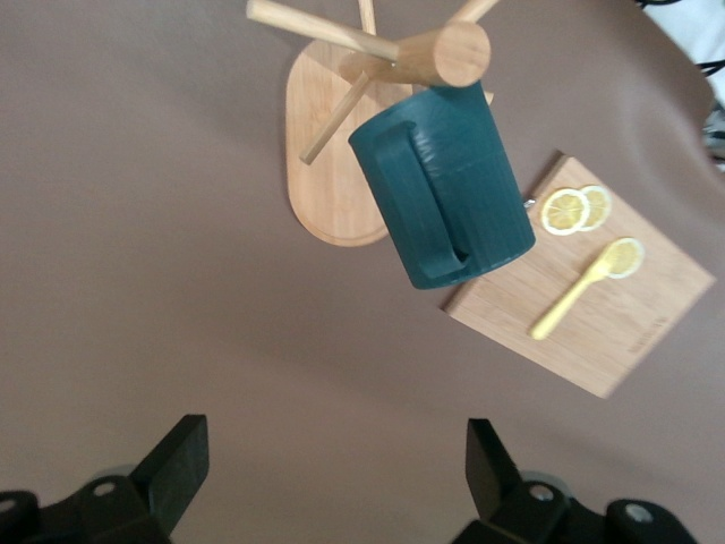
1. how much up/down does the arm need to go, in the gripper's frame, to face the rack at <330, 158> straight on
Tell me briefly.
Should be 159 mm up.
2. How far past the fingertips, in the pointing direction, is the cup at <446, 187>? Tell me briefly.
58 mm from the fingertips.
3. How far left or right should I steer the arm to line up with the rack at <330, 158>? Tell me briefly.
It's 27 mm to the left.
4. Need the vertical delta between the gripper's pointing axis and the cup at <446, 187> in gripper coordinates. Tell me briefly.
Nudge it 101 mm up.
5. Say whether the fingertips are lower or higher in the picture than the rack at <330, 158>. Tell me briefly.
The fingertips are lower in the picture.
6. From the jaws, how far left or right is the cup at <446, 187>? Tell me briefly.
My estimate is 49 mm to the right.
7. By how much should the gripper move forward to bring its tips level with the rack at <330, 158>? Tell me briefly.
Looks like 309 mm.
